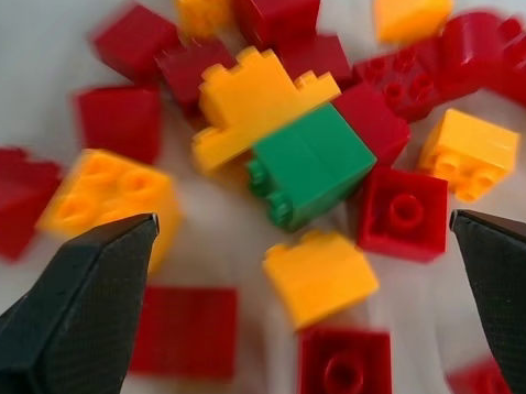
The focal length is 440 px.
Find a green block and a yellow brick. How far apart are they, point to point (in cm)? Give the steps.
Green block: pixel (308, 165), depth ≈ 14.5 cm
Yellow brick: pixel (322, 275), depth ≈ 14.1 cm
Gap across the image ≈ 3.6 cm
Depth gap = 14.5 − 14.1 = 0.4 cm
Distance = √(gap across the image² + depth gap²) = √(3.6² + 0.4²) = 3.6 cm
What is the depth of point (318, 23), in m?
0.202
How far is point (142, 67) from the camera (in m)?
0.177
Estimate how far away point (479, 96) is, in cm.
19.0
